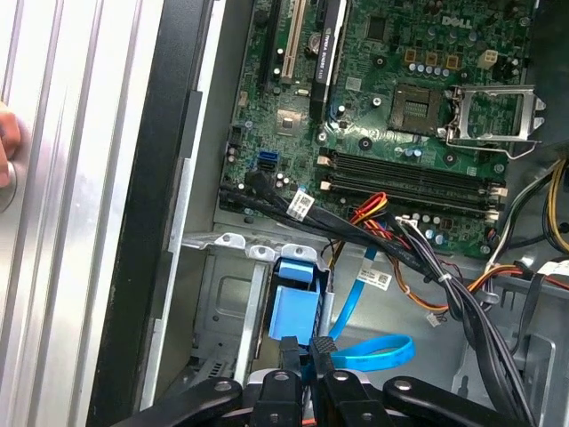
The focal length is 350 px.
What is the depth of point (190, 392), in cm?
10.1
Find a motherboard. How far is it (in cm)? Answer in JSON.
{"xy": [368, 97], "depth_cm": 31.3}
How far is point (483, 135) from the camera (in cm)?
29.6
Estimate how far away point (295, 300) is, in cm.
17.4
